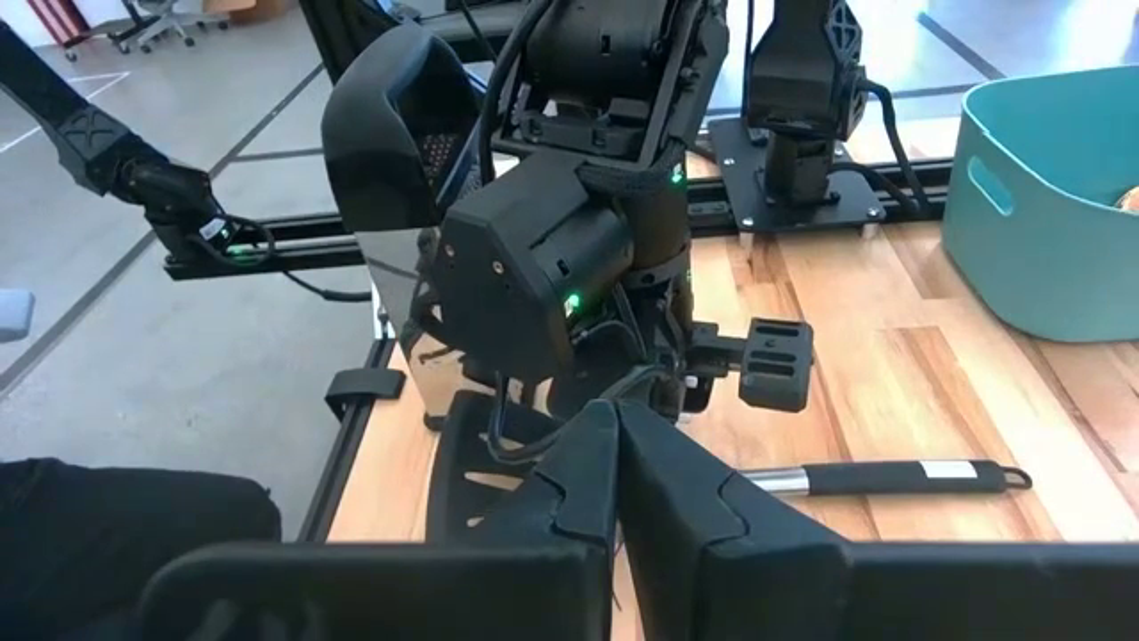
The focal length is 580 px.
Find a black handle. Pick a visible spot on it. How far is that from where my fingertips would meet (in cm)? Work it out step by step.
Where the fingertips would meet: pixel (620, 421), depth: about 10.9 cm
Black handle: pixel (883, 478), depth: about 32.9 cm
Forward = object depth - fingertip depth = 32.9 - 10.9 = 22.0 cm
Right of the fingertips: about 17.3 cm
Down from the fingertips: about 7.1 cm
Distance = sqrt(forward^2 + right^2 + down^2) = sqrt(22.0^2 + 17.3^2 + 7.1^2) = 28.9 cm
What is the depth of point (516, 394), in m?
0.40
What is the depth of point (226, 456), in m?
1.48
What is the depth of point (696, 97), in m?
0.20
